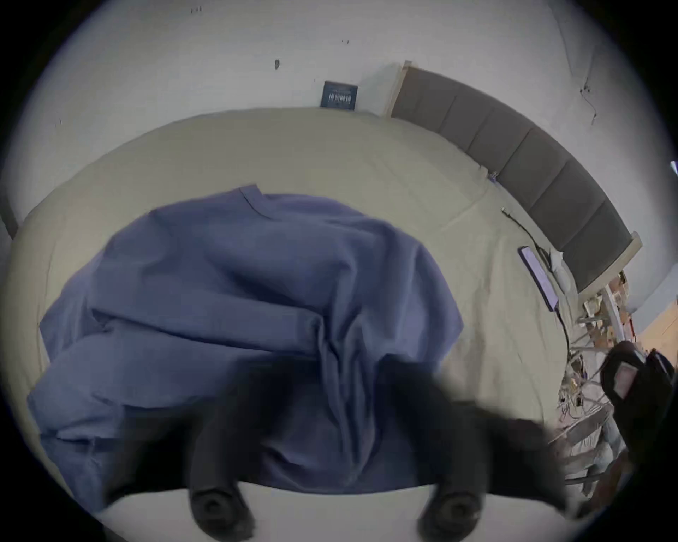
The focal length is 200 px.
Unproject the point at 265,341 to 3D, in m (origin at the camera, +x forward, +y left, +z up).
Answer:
(0.118, 0.047, -0.045)

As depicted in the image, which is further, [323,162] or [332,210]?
[323,162]

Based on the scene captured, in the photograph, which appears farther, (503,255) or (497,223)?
(497,223)

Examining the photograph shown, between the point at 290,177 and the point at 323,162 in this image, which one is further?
the point at 323,162

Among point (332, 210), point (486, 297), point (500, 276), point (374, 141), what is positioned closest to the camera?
point (332, 210)

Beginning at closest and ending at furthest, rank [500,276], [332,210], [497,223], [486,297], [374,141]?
[332,210] → [486,297] → [500,276] → [497,223] → [374,141]

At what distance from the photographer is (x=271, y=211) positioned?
0.17 metres

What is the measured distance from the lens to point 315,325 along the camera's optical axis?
13.0 cm

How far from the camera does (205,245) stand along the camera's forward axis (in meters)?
0.14

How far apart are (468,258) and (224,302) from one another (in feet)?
0.98

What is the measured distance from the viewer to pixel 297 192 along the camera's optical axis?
24.2 cm

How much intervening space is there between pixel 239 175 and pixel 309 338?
0.814ft

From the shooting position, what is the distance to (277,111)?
51.3cm

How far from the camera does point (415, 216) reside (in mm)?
271

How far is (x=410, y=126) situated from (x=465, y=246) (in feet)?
2.29

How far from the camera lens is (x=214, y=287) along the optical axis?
0.14 metres

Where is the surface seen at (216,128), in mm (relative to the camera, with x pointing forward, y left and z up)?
(358, 311, 364)

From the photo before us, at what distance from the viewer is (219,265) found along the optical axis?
0.467ft

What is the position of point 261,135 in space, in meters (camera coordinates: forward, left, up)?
(0.346, 0.169, 0.295)

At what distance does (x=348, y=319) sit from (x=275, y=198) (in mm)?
142

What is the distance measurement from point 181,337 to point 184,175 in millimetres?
256

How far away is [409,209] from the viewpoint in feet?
0.91

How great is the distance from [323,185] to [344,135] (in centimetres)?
26.2
